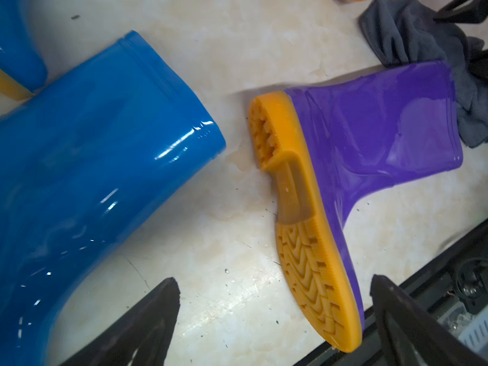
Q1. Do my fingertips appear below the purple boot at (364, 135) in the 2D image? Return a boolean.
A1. true

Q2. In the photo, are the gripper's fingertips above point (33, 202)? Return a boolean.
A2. false

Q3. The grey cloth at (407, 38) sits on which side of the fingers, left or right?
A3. right

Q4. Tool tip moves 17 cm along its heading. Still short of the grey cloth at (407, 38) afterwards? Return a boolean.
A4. true

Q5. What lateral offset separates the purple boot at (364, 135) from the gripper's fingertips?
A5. right 11.2 cm

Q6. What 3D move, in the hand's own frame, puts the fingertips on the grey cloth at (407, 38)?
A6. right 19.6 cm, then up 12.0 cm, then forward 28.5 cm

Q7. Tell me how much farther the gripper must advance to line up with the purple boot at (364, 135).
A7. ~17.8 cm

